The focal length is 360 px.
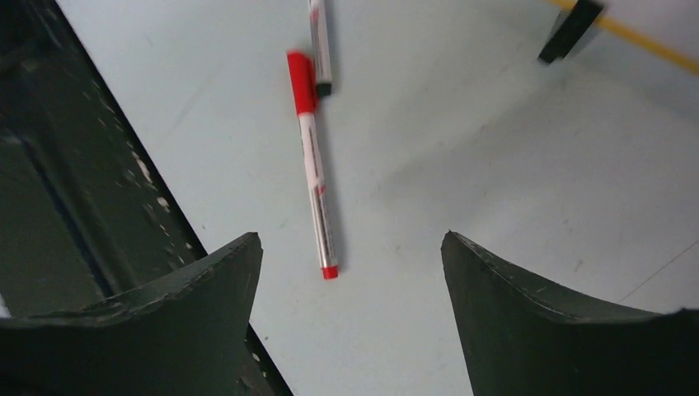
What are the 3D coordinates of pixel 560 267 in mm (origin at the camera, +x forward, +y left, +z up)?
(207, -123, -40)

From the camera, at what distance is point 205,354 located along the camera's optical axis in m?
0.090

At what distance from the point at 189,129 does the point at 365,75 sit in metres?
0.118

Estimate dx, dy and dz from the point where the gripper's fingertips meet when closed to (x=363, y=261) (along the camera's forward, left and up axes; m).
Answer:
(0.064, -0.007, -0.020)

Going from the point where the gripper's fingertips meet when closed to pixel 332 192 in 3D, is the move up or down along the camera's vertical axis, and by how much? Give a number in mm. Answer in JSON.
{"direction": "up", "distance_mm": 21}

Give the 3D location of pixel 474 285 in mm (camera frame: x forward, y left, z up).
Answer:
(104, -36, -25)

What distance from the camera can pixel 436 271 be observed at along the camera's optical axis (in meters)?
0.211

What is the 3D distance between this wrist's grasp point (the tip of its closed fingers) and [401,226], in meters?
0.072

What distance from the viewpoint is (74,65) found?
0.236m

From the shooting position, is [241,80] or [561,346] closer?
[561,346]

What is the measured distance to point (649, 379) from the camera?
0.048m

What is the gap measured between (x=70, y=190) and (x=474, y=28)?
0.912 ft

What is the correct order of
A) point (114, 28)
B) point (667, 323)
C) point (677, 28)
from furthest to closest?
point (114, 28) → point (677, 28) → point (667, 323)

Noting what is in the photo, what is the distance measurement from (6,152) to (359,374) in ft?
0.874

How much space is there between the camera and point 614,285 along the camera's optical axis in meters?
0.204

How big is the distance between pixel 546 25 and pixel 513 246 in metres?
0.141

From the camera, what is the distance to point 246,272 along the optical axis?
0.125m

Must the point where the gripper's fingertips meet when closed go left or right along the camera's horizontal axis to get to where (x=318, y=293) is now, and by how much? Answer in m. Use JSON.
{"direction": "left", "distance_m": 0.020}

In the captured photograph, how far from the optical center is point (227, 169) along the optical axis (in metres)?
0.224

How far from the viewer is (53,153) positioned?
0.228 metres

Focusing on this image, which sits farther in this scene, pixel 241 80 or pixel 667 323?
pixel 241 80

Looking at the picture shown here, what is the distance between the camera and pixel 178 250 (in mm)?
217

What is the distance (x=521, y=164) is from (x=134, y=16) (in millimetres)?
272

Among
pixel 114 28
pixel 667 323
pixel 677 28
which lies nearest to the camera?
pixel 667 323

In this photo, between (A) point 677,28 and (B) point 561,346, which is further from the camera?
(A) point 677,28

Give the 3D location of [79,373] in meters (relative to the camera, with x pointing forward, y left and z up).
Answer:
(0.053, 0.041, -0.026)
